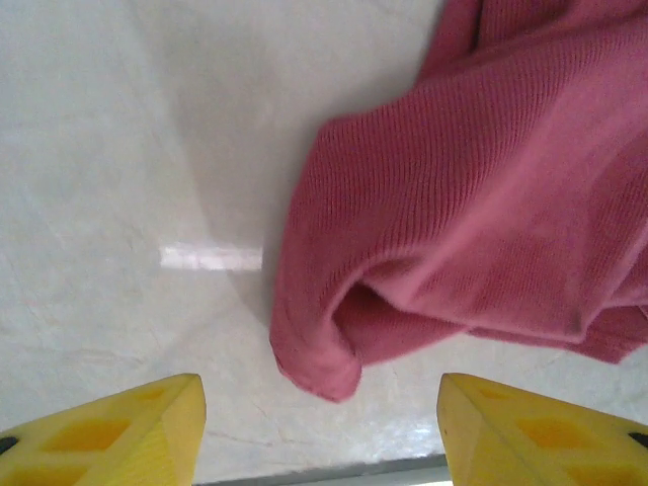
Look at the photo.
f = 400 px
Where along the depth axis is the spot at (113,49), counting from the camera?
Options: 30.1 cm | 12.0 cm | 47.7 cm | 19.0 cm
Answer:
12.0 cm
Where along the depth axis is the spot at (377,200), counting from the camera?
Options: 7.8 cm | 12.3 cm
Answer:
12.3 cm
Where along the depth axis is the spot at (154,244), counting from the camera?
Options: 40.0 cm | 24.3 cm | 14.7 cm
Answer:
14.7 cm
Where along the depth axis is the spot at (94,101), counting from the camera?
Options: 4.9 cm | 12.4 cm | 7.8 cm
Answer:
12.4 cm
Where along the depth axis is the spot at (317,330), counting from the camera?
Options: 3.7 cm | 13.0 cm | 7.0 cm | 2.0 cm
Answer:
13.0 cm
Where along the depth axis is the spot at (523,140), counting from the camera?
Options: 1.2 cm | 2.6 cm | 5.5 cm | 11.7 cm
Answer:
11.7 cm
